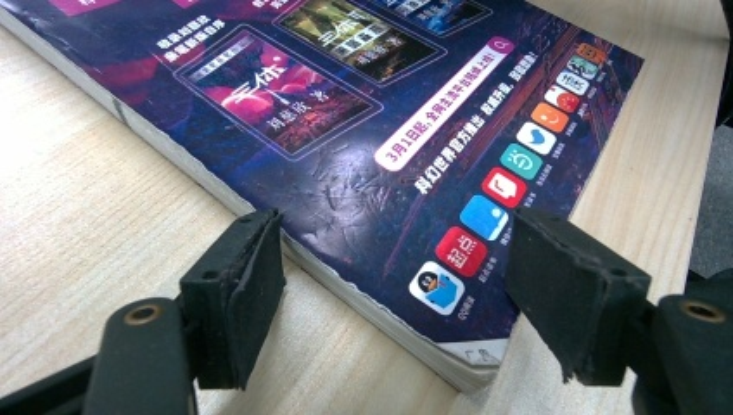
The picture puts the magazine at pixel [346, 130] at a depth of 5 inches.
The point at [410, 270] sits 4 inches from the camera.
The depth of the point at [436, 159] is 5 inches.
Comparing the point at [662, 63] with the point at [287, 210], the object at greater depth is the point at [662, 63].
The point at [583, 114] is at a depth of 6 inches.
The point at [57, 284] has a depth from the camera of 4 inches.
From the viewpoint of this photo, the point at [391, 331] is 4 inches away.
